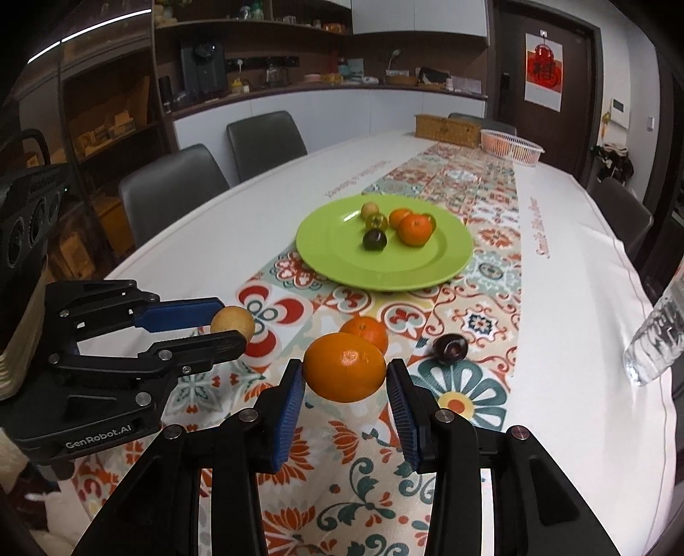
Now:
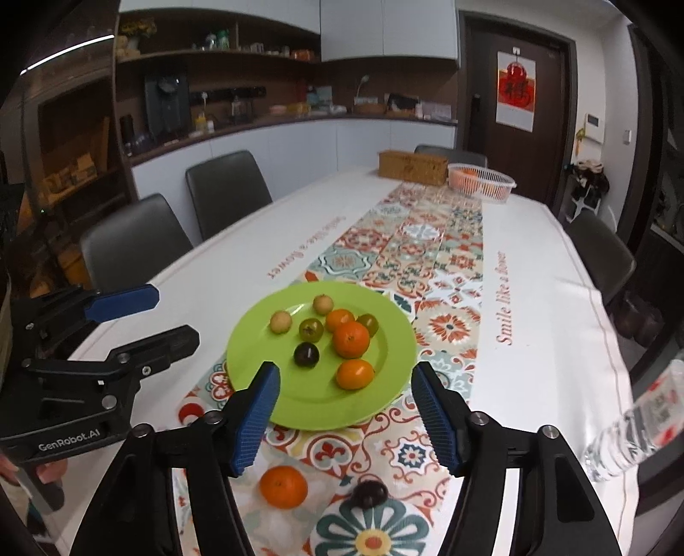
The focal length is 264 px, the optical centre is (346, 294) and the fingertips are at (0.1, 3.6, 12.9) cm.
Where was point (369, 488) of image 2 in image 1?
[449, 338]
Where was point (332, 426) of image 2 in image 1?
[408, 285]
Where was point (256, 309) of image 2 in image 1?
[320, 212]
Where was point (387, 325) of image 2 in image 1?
[444, 226]
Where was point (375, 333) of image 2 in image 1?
[434, 230]
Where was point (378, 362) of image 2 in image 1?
[438, 251]
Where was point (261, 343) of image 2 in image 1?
[329, 233]
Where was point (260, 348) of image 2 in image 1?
[328, 236]
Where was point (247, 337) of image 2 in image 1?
[314, 230]
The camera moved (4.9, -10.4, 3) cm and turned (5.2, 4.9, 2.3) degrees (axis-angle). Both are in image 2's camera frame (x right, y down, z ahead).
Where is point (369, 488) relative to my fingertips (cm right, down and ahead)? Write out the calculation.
Match in image 1: (449, 338)
Lens distortion: too large to triangulate
Estimated depth ≈ 16.7 cm
Right of the camera ≈ 1.8 cm
Down from the camera ≈ 15.3 cm
Offset = (right, down, depth) - fingertips = (1.8, 15.3, 16.7) - (0.1, 3.6, 12.9) = (1.7, 11.7, 3.8) cm
Between the fingers? no
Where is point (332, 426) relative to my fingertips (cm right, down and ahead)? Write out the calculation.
Match in image 1: (408, 285)
Lens distortion: too large to triangulate
Estimated depth ≈ 21.3 cm
Right of the camera ≈ -1.2 cm
Down from the camera ≈ 11.6 cm
Offset = (right, down, depth) - fingertips = (-1.2, 11.6, 21.3) - (0.1, 3.6, 12.9) = (-1.3, 8.0, 8.4) cm
Between the fingers? no
